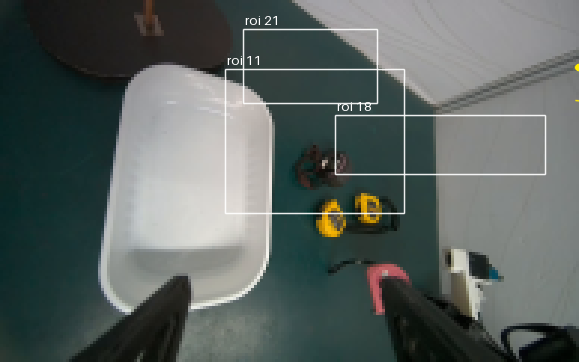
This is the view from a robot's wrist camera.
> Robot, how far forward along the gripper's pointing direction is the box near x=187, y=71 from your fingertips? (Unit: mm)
Around 204 millimetres to go.
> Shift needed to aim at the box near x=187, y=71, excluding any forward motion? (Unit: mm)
Shift it 117 millimetres left and 83 millimetres up.
